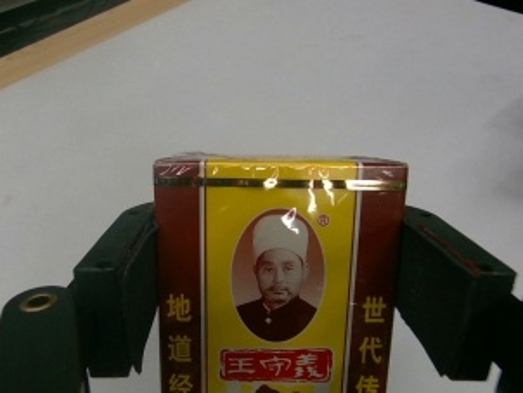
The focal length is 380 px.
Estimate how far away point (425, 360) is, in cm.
16.5
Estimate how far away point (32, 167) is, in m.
0.252
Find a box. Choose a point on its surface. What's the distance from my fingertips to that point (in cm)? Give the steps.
Where the fingertips would meet: pixel (269, 233), depth ≈ 11.4 cm
Box: pixel (279, 225), depth ≈ 8.5 cm
Ahead = object depth - fingertip depth = 8.5 - 11.4 = -2.9 cm
Right of the fingertips ≈ 0.0 cm
Down from the fingertips ≈ -0.3 cm
Straight-line distance = sqrt(ahead^2 + right^2 + down^2) = sqrt((-2.9)^2 + 0.0^2 + (-0.3)^2) = 2.9 cm
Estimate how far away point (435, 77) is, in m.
0.280
